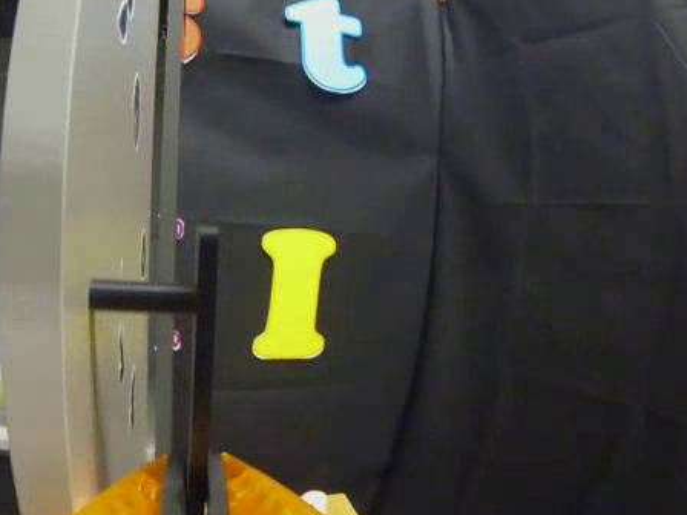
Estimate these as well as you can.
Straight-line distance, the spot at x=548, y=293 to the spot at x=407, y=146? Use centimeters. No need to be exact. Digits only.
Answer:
45
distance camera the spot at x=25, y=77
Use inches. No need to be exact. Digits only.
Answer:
3
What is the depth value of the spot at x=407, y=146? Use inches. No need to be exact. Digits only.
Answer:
41
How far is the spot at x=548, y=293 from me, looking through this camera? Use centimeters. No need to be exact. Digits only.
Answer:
85
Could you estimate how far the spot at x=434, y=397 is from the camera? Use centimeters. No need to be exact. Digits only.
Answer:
105
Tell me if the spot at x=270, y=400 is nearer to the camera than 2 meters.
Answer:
Yes.
